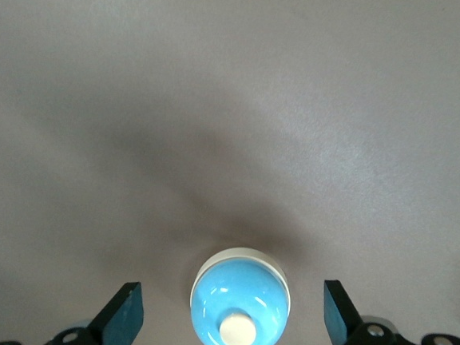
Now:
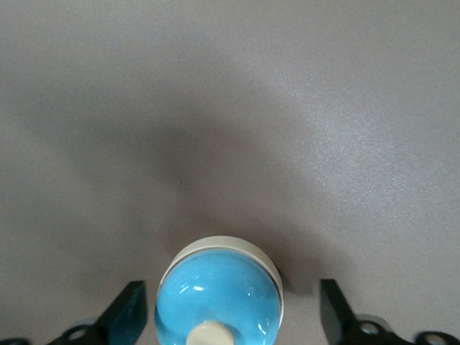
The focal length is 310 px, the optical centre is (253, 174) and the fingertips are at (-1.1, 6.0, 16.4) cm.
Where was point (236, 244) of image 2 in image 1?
[252, 254]
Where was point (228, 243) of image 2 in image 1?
[246, 253]
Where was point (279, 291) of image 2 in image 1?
[286, 290]
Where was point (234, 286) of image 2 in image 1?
[252, 287]
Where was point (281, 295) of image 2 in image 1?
[287, 293]
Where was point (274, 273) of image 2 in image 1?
[281, 275]
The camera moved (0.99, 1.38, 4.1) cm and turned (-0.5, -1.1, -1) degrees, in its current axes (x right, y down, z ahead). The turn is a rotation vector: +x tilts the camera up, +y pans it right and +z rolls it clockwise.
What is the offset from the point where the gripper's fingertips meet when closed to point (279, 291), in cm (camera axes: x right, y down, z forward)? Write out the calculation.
Match in image 1: (286, 290)
Lens distortion: small
With the camera's turn undone = (286, 290) rotated by (0.5, 1.1, 1) degrees = (290, 288)
Disparity in x = 290 - 279 = 11 px
Pixels from centre = 290 - 253 = 37 px
Depth = (focal length * move right - pixels from centre * move ahead) / disparity = (310 * 0.99 - 37 * 4.1) / 11 = (306.9 - 151.7) / 11 = 155.2 / 11 = 14.1 cm
Right of the camera = (x - centre x) * depth / focal length = (279 - 253) * 14.1 / 310 = 1.2 cm
Down from the camera = (y - centre y) * depth / focal length = (291 - 174) * 14.1 / 310 = 5.3 cm
From the fingertips = (right, down, depth) - fingertips = (1.2, 5.3, 14.1) - (-1.1, 6.0, 16.4) = (2.3, -0.7, -2.3) cm
Is that point where the fingertips would close? maybe
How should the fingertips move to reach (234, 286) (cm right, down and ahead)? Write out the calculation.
Match in image 1: (252, 287)
Lens distortion: small
With the camera's turn undone = (252, 287) rotated by (0.5, 1.1, 1) degrees = (256, 284)
Disparity in x = 256 - 234 = 22 px
Pixels from centre = 256 - 253 = 3 px
Depth = (focal length * move right - pixels from centre * move ahead) / disparity = (310 * 0.99 - 3 * 4.1) / 22 = (306.9 - 12.3) / 22 = 294.6 / 22 = 13.4 cm
Right of the camera = (x - centre x) * depth / focal length = (234 - 253) * 13.4 / 310 = -0.8 cm
Down from the camera = (y - centre y) * depth / focal length = (286 - 174) * 13.4 / 310 = 4.8 cm
From the fingertips = (right, down, depth) - fingertips = (-0.8, 4.8, 13.4) - (-1.1, 6.0, 16.4) = (0.3, -1.2, -3.0) cm
Is that point where the fingertips would close? maybe
